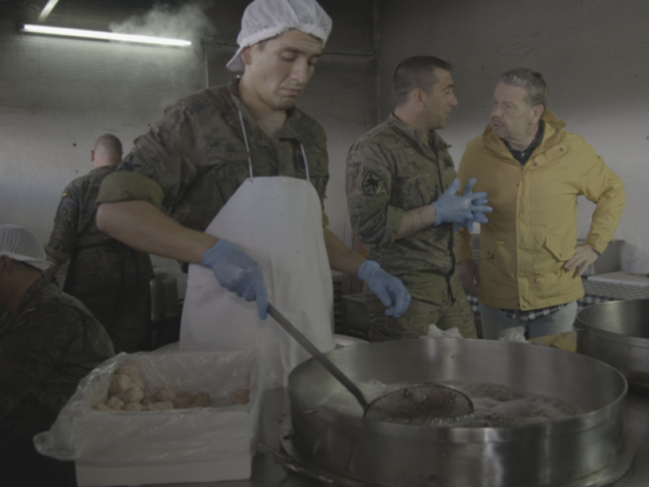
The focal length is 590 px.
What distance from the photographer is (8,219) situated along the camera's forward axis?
452 cm

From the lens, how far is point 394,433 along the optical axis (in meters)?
0.78

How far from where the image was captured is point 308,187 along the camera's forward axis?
1.55m

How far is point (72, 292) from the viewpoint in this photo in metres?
3.75

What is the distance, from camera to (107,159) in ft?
13.2

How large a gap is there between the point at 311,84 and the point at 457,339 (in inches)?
181

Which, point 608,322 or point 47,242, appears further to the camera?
point 47,242

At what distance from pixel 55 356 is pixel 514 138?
194 cm

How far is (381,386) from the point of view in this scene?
1.19 meters

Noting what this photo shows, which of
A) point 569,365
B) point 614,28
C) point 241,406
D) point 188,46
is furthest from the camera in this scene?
point 188,46

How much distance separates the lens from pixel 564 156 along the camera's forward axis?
246 centimetres

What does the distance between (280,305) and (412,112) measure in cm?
126

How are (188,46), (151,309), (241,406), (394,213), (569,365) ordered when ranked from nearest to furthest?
1. (241,406)
2. (569,365)
3. (394,213)
4. (151,309)
5. (188,46)

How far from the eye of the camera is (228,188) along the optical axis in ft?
4.86

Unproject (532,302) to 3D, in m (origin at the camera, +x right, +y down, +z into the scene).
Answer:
(0.86, 0.24, 2.42)

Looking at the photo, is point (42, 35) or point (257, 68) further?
point (42, 35)

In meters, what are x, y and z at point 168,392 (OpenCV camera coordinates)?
(-0.28, 0.27, 1.08)

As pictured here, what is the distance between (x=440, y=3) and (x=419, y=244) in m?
3.39

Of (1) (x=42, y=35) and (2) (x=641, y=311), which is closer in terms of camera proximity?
(2) (x=641, y=311)

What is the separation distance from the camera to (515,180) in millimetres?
2467

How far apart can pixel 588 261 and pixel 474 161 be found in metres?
0.65

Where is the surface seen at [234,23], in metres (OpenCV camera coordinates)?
(-0.78, -1.91, 5.15)

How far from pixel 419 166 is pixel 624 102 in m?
1.91
